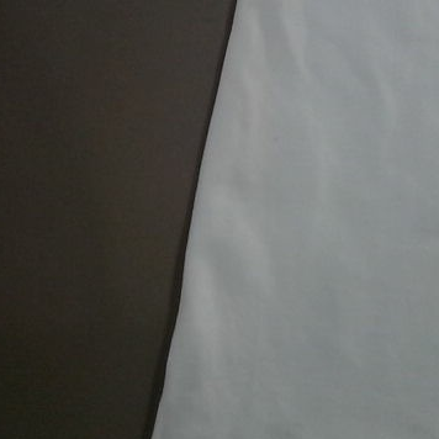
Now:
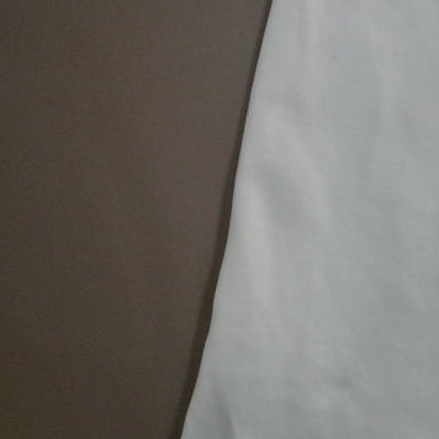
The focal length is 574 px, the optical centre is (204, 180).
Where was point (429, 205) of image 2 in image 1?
[362, 271]
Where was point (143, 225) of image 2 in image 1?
[103, 299]
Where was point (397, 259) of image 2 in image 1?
[334, 322]
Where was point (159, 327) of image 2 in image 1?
[118, 392]
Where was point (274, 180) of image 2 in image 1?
[221, 253]
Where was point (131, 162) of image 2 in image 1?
[91, 242]
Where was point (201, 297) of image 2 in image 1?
[156, 363]
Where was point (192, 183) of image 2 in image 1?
[147, 259]
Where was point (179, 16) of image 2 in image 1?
[134, 108]
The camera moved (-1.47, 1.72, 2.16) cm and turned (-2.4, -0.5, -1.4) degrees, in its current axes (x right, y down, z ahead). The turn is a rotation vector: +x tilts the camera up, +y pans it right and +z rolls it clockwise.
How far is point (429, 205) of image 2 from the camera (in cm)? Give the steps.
In image 1: (362, 271)
Lens distortion: small
Corrected for the turn = (362, 271) rotated by (2.4, 0.5, 1.4) degrees = (364, 251)
Parallax in x = 364 - 429 = -65 px
Pixels from centre = 364 - 204 = 160 px
Depth = (focal length * move right - pixels from centre * move ahead) / parallax = (574 * (-1.47) - 160 * 2.16) / (-65) = (-843.78 - 345.6) / (-65) = -1189.38 / (-65) = 18.3 cm
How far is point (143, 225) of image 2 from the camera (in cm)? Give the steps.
In image 1: (103, 299)
Lens distortion: small
Corrected for the turn = (103, 299) rotated by (2.4, 0.5, 1.4) degrees = (106, 272)
Parallax in y = 272 - 225 = 47 px
Pixels from centre = 272 - 180 = 92 px
Depth = (focal length * move down - pixels from centre * move ahead) / parallax = (574 * 1.72 - 92 * 2.16) / 47 = (987.28 - 198.72) / 47 = 788.56 / 47 = 16.8 cm
